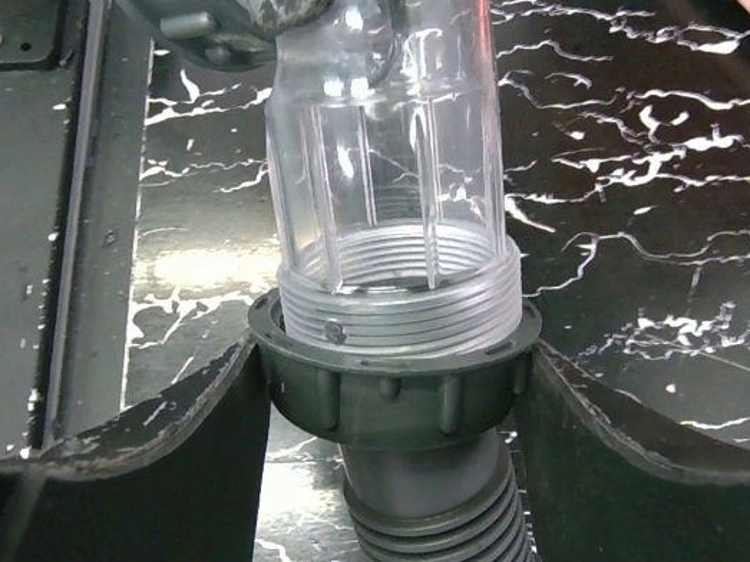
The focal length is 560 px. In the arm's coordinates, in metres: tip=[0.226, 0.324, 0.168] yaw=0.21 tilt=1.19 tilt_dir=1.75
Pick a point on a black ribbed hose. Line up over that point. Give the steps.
Black ribbed hose: at (436, 546)
Spot straight below the gripper: (399, 338)
Error right in the image ~ 0.007 m
Error up in the image ~ -0.050 m
Image right, in the arm's axes = (cos(yaw), sin(yaw)) = (cos(0.21), sin(0.21)) = (0.978, 0.208)
Image up, in the arm's axes = (-sin(yaw), cos(yaw)) = (-0.208, 0.978)
Move = error right * image right + error up * image up = 0.007 * (0.978, 0.208) + (-0.050) * (-0.208, 0.978) = (0.017, -0.047) m
Goal = tip + move = (0.226, 0.324) + (0.017, -0.047) = (0.243, 0.277) m
Distance to move = sqrt(0.017**2 + (-0.047)**2) = 0.050 m
Lined up to begin with (within 0.02 m)? 0.050 >= 0.02, so no
